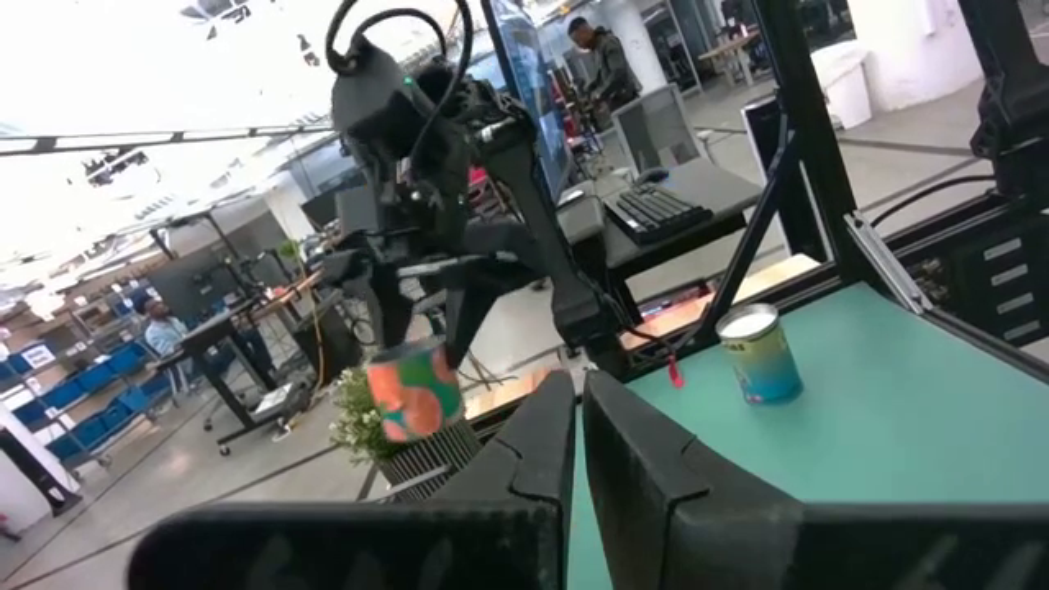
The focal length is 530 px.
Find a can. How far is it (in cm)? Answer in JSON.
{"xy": [751, 336], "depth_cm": 57.6}
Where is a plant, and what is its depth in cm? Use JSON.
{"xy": [358, 435], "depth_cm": 64.8}
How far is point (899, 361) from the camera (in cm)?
57.0
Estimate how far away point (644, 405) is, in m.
0.087
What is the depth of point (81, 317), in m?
4.801
